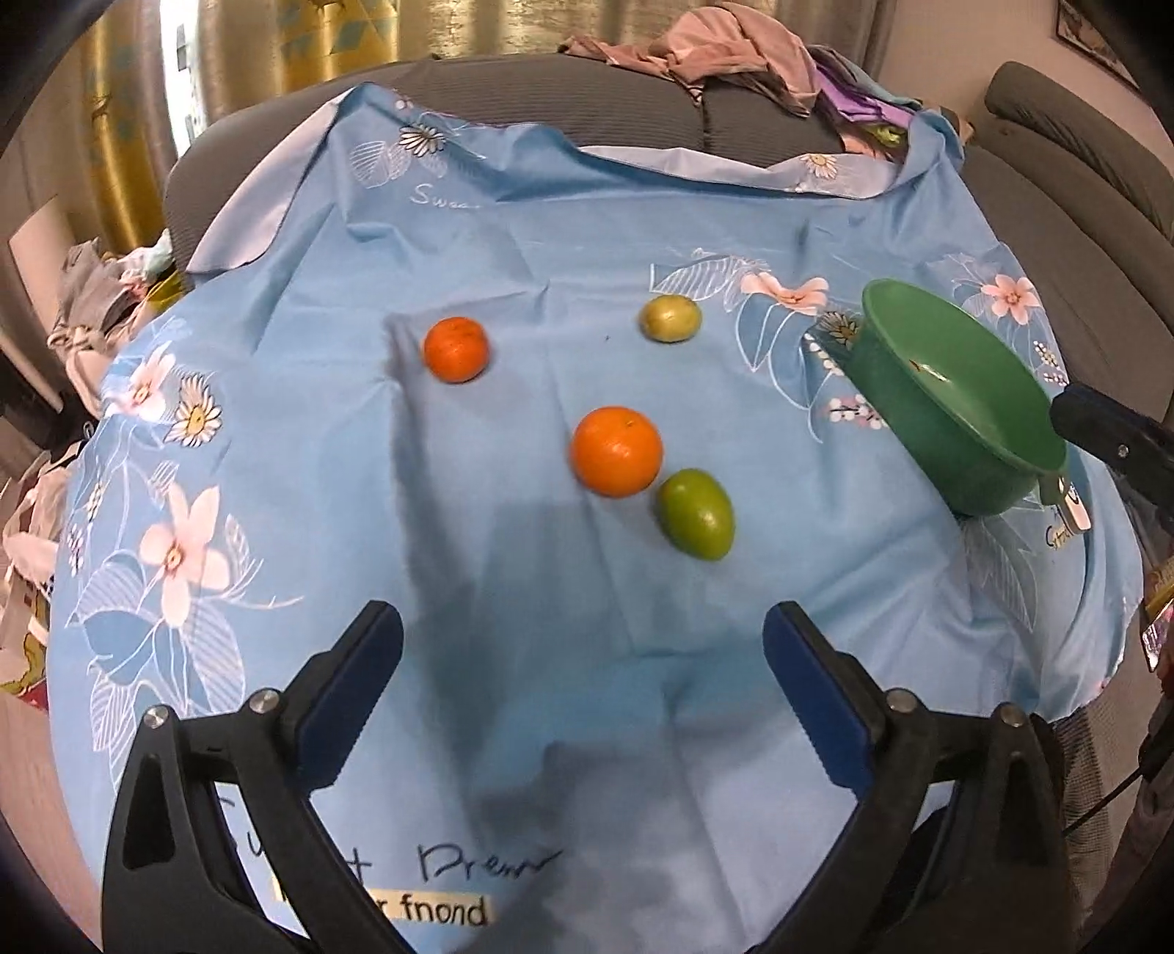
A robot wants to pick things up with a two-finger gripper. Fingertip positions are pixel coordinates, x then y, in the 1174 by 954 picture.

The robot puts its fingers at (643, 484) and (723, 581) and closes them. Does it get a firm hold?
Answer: No

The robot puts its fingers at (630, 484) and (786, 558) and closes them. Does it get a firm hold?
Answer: No

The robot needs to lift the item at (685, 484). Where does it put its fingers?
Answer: [[634, 539], [740, 504]]

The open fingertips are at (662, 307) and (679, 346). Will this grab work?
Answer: Yes

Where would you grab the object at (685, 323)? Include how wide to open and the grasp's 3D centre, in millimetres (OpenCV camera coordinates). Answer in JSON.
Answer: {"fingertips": [[621, 322], [715, 327]], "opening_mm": 73, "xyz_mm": [60, -113, 312]}

